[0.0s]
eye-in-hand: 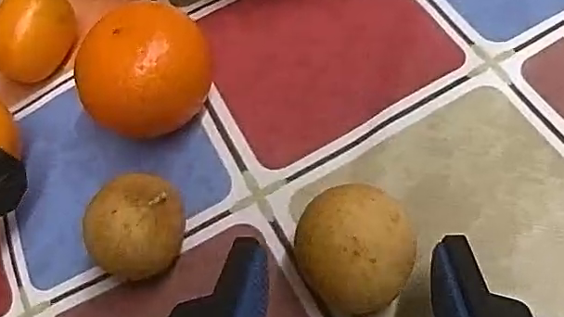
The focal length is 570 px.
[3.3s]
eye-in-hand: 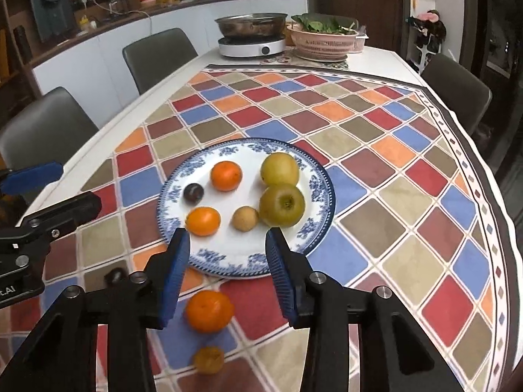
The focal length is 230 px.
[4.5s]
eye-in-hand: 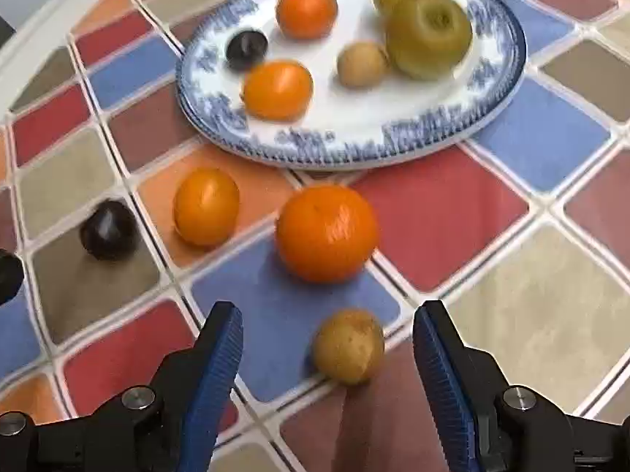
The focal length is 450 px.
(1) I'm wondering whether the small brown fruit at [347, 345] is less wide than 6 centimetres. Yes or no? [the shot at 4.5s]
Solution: yes
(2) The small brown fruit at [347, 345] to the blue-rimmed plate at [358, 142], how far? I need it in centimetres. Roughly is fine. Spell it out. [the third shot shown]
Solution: ten centimetres
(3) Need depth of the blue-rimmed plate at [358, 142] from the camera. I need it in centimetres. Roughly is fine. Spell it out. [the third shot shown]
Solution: twenty-one centimetres
